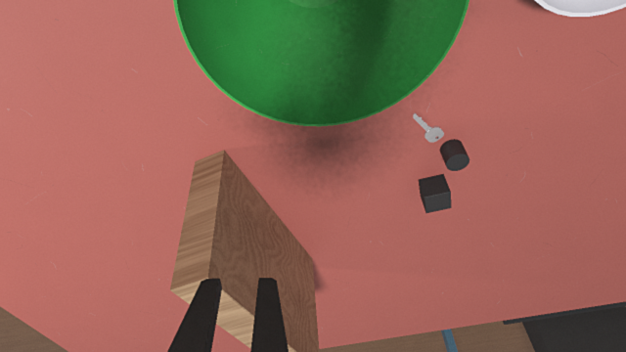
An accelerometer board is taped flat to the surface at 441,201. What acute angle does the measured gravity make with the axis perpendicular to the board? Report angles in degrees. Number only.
0
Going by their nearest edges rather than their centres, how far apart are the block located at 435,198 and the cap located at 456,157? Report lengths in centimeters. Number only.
2.7
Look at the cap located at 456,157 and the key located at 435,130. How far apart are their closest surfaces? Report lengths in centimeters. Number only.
1.1
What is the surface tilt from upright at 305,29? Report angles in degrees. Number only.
40
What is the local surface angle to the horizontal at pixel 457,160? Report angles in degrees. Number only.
1
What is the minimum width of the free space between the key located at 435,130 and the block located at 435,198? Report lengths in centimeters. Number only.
5.6
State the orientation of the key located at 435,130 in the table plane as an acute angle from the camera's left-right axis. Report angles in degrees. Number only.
47
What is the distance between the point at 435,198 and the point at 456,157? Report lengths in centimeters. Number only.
6.0
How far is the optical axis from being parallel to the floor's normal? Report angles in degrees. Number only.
45
